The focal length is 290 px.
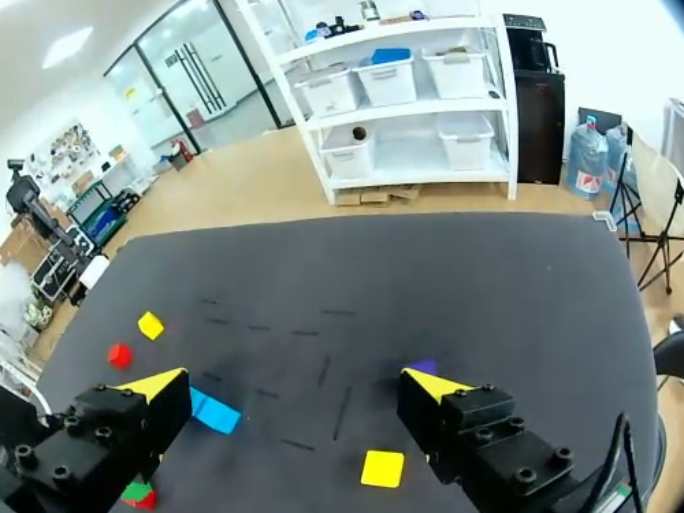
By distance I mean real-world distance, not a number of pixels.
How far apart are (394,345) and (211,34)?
149.34 inches

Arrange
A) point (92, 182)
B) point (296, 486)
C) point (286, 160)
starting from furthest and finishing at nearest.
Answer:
point (92, 182)
point (286, 160)
point (296, 486)

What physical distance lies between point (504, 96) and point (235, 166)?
2.681 metres

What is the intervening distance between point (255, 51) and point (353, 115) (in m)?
2.327

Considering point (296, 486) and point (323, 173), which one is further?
point (323, 173)

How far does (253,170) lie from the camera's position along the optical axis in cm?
264.6

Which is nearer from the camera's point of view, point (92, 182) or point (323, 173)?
point (323, 173)

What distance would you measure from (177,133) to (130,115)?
1.003 metres

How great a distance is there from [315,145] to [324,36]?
0.654m

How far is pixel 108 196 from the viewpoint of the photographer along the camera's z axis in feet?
10.558

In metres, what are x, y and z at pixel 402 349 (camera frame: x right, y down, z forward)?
(0.065, 0.096, 0.287)

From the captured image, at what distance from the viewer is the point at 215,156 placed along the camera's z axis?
351.2cm

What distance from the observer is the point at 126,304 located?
0.498 m

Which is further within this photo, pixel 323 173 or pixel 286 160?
pixel 286 160

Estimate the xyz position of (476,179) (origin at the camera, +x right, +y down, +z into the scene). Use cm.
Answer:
(72.6, -41.0, 139.1)

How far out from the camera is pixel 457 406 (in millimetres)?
69

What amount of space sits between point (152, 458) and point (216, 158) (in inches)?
157.90

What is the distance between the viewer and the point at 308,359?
309mm

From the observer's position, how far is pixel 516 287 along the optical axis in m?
0.293

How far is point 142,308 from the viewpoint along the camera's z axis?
46.8 cm

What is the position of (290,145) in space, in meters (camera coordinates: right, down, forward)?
(-0.505, -1.157, 2.819)

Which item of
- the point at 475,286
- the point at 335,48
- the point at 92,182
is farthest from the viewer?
the point at 92,182

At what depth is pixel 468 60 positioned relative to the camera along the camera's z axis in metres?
0.980
